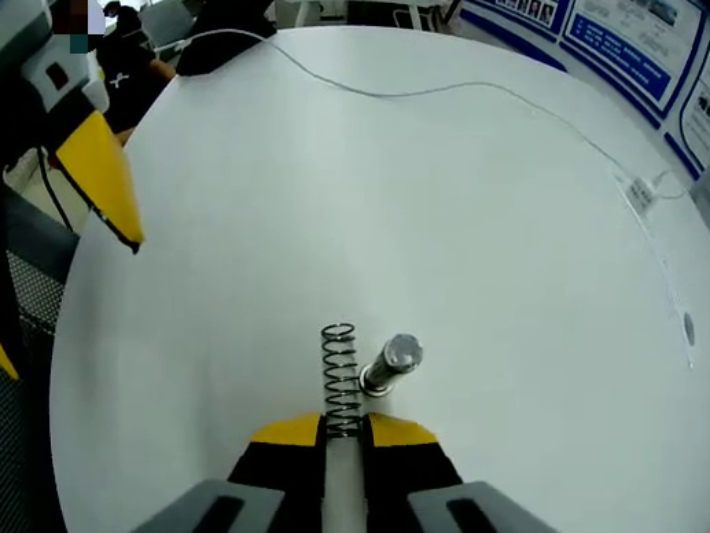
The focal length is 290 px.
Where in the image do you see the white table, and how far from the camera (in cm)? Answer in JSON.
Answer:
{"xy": [452, 186], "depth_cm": 19.5}

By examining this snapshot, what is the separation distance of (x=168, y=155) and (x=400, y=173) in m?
0.199

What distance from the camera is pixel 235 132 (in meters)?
0.219

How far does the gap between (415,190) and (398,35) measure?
1.496ft

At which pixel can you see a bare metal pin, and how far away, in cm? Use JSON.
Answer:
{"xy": [389, 363], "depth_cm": 7.5}

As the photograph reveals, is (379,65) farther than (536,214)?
Yes

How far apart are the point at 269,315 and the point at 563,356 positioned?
171mm

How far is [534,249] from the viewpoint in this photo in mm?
173

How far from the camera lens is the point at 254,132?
0.717 ft

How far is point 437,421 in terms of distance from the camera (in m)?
0.118

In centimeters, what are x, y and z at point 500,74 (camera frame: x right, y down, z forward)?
(23.9, -31.5, 35.4)

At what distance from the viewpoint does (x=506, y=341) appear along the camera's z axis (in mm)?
139

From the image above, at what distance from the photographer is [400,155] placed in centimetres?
20.8

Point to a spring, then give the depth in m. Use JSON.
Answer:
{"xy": [338, 371], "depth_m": 0.127}

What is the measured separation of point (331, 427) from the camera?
11.4 centimetres

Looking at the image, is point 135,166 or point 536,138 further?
point 536,138

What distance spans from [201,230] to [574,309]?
0.816ft

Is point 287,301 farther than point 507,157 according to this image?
No

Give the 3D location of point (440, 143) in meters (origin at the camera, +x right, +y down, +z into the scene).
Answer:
(0.072, -0.103, 0.221)

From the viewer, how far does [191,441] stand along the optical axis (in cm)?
10.4
